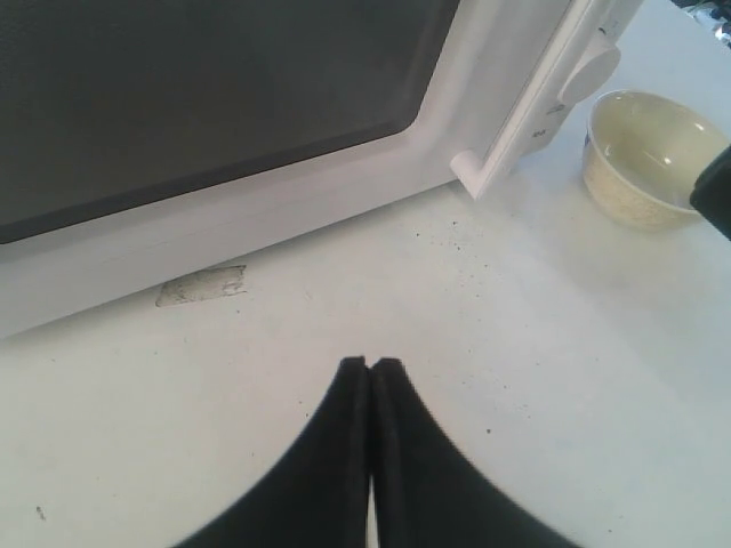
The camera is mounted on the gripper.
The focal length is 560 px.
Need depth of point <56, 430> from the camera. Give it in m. Roughly 0.279 m from the viewpoint.
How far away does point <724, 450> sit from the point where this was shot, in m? Depth: 0.348 m.
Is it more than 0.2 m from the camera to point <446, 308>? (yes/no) Yes
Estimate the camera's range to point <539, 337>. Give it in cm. Its depth is about 37.3 cm.
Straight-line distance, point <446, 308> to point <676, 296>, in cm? Somewhere around 18.5 cm.
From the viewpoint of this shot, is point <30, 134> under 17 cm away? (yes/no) No
